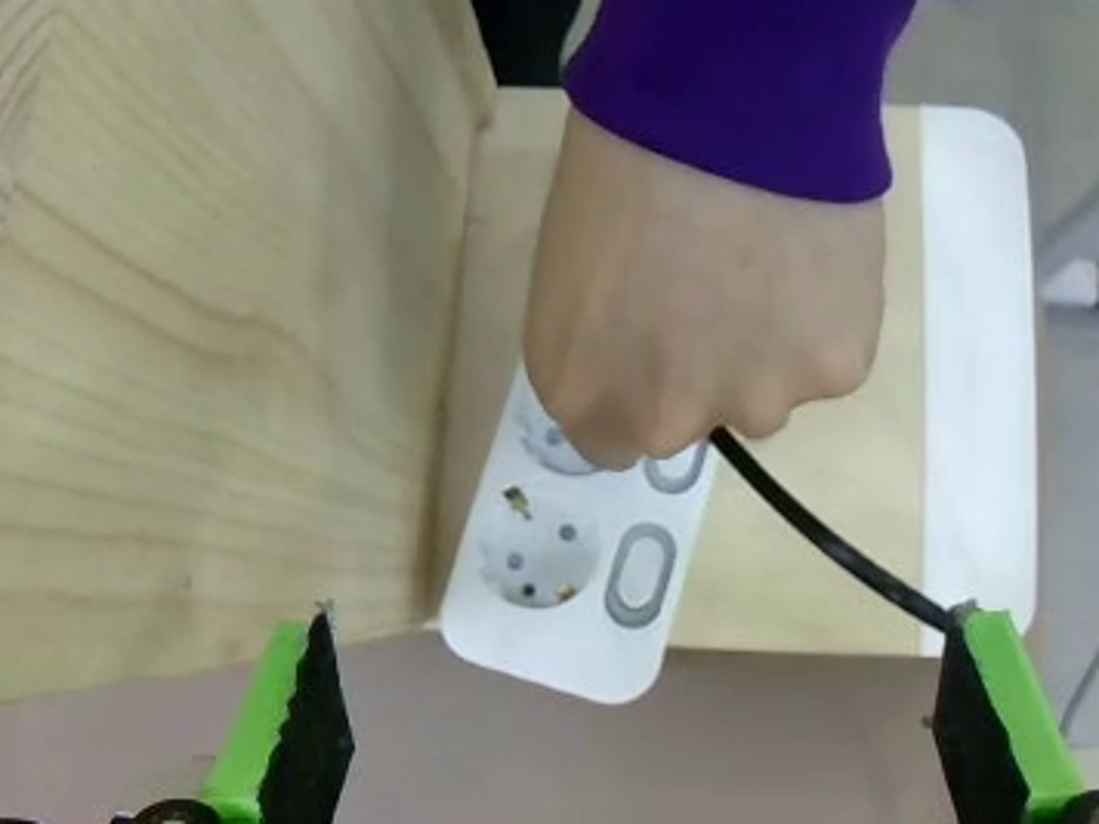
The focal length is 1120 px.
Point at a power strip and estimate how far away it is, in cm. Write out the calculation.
Pixel: (588, 566)
Edges: (473, 509), (684, 576)
Apparent size = sqrt((684 - 473)^2 + (576 - 509)^2) = 221 px
Real size: about 6.7 cm
Depth = focal length * real size / apparent size = 1120 * 6.7 / 221 = 34.0 cm
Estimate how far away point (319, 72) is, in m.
0.221
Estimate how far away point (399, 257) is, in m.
0.310
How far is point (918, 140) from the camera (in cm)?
40.1
